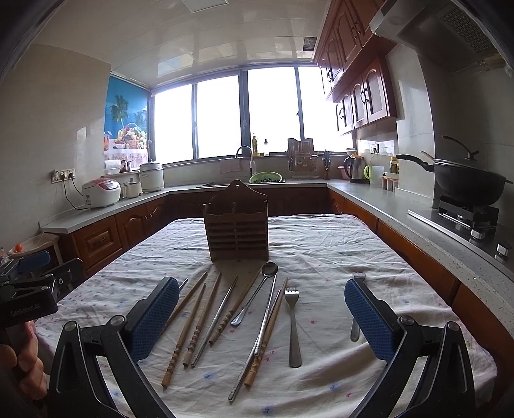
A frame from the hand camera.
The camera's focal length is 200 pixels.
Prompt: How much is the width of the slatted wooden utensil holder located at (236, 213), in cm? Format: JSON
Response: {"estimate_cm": 14.4}

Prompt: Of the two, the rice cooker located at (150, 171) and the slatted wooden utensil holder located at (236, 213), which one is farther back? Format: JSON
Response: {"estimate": "rice cooker"}

